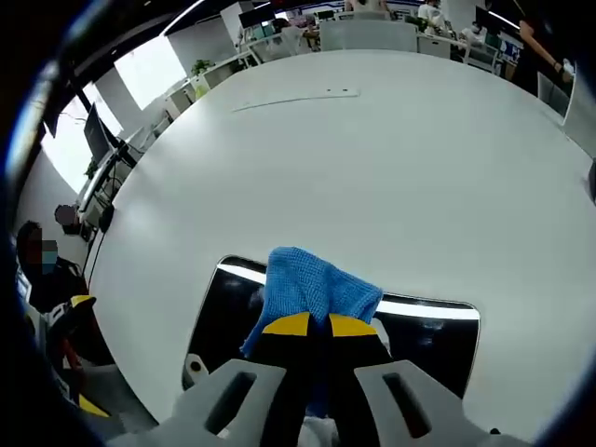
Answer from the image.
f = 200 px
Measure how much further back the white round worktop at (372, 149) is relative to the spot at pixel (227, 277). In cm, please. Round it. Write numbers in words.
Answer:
Five centimetres
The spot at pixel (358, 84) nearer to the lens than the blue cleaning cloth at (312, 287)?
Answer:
No
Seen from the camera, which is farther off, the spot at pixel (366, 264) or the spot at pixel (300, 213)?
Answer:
The spot at pixel (300, 213)
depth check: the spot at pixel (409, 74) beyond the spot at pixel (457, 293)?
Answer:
Yes
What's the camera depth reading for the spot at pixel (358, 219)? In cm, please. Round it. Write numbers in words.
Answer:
Seventeen centimetres
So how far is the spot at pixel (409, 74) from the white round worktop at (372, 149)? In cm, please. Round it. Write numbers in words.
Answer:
Thirty-seven centimetres
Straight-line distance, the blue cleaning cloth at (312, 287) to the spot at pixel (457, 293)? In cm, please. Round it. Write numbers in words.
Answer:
Eleven centimetres
